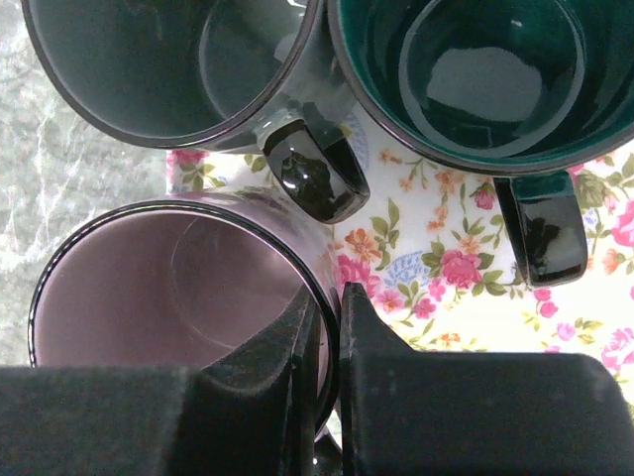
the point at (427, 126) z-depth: 175 millimeters
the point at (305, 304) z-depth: 117 millimeters
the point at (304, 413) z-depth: 102 millimeters
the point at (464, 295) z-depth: 188 millimeters
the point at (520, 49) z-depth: 165 millimeters
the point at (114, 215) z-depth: 122 millimeters
